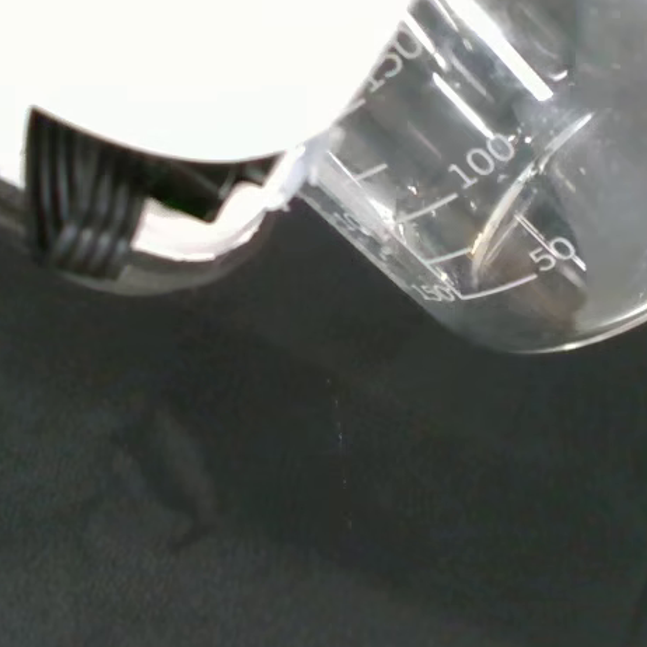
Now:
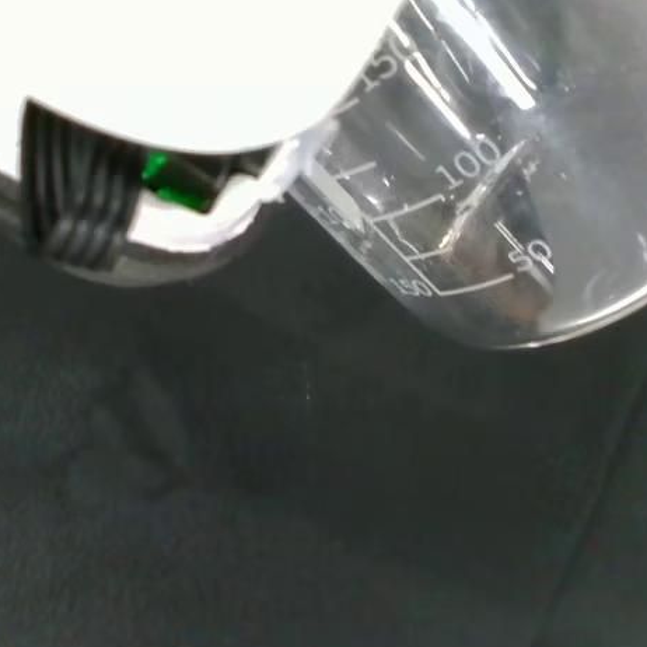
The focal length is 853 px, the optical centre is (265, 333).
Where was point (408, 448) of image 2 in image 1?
[451, 490]
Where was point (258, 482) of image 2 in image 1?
[291, 529]
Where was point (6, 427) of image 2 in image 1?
[23, 475]
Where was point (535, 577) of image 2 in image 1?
[598, 628]
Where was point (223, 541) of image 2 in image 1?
[255, 593]
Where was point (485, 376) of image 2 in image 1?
[530, 410]
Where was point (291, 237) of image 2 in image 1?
[316, 270]
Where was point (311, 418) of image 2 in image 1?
[345, 459]
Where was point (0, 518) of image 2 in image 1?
[19, 572]
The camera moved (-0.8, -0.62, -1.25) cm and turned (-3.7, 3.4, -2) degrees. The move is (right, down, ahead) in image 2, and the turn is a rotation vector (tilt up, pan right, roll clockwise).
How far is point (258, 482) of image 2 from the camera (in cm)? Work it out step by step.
Same point in image 1: (291, 529)
Lens distortion: small
With the camera's turn undone = (291, 529) rotated by (3.7, -3.4, 2) degrees = (235, 472)
Parallax in x = 235 - 258 = -23 px
Pixels from centre = 235 - 265 = -30 px
Depth = (focal length * move right - pixels from centre * move ahead) / parallax = (853 * (-0.8) - (-30) * (-1.25)) / (-23) = (-682.4 - 37.5) / (-23) = -719.9 / (-23) = 31.3 cm
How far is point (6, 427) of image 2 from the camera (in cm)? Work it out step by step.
Same point in image 1: (23, 475)
Lens distortion: small
With the camera's turn undone = (23, 475) rotated by (3.7, -3.4, 2) degrees = (-34, 412)
Parallax in x = -34 - 6 = -40 px
Pixels from centre = -34 - 265 = -299 px
Depth = (focal length * move right - pixels from centre * move ahead) / parallax = (853 * (-0.8) - (-299) * (-1.25)) / (-40) = (-682.4 - 373.75) / (-40) = -1056.15 / (-40) = 26.4 cm
